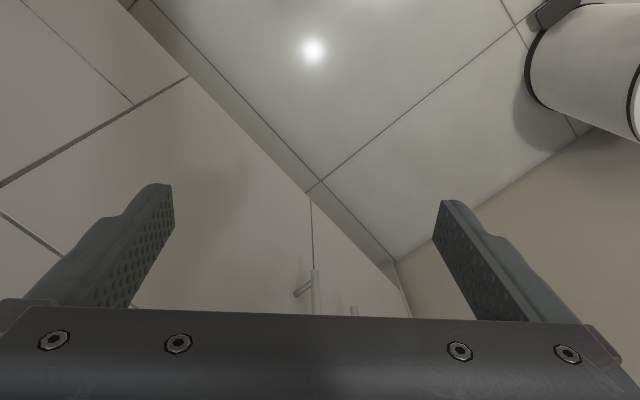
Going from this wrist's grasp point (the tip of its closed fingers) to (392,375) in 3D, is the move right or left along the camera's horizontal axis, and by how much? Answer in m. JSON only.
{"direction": "right", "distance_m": 0.017}

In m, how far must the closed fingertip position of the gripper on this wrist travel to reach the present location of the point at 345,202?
0.937

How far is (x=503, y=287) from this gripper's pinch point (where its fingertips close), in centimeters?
8.0

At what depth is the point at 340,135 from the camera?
3.314ft

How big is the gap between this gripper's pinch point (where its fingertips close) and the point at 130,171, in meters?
0.337

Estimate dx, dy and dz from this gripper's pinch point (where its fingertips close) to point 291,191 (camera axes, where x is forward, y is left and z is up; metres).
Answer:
(0.674, 0.057, 0.024)

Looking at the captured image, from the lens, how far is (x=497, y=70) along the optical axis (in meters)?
0.954

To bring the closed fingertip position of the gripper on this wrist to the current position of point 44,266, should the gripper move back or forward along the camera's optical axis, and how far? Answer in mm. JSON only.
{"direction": "forward", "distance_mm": 115}

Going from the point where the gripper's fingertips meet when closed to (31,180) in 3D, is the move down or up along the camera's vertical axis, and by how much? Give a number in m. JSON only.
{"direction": "up", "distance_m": 0.021}

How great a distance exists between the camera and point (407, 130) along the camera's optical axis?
101.2cm

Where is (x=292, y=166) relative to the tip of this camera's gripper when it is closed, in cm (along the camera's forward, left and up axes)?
(87.9, 6.9, 9.6)

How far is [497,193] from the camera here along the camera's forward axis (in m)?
1.099

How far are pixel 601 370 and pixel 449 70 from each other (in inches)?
38.72

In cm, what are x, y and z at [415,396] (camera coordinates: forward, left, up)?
(6.1, -1.5, -3.1)

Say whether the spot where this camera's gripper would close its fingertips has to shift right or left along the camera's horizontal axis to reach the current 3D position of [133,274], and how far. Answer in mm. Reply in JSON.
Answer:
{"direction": "left", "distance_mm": 54}

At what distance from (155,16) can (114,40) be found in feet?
1.038

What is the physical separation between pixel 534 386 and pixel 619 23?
2.948 feet

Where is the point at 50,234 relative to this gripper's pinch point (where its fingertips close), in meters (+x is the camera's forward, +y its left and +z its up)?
(0.135, 0.204, -0.021)

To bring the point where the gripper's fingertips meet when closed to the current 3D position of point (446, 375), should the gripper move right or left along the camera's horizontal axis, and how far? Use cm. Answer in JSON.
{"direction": "right", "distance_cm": 2.7}

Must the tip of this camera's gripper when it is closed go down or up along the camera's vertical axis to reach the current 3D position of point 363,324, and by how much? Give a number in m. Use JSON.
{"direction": "down", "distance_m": 0.019}
